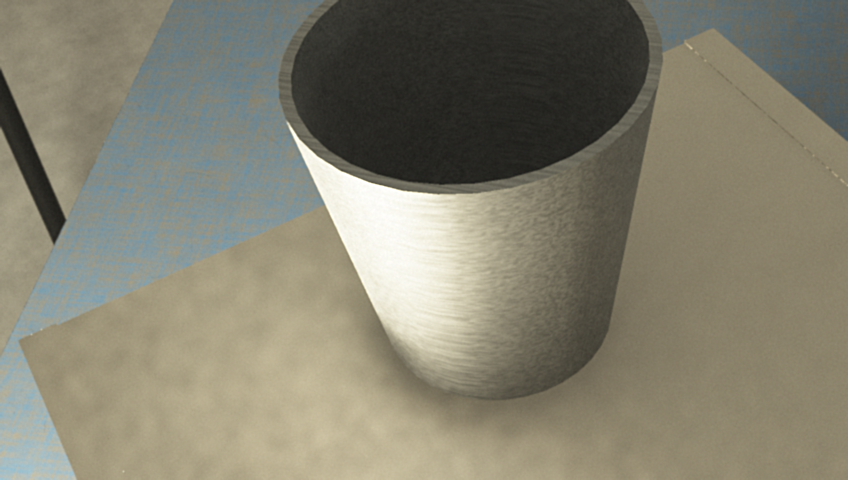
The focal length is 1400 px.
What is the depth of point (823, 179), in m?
0.413
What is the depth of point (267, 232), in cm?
42.5
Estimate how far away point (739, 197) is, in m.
0.412
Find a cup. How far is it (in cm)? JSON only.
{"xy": [475, 116], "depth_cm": 38.7}
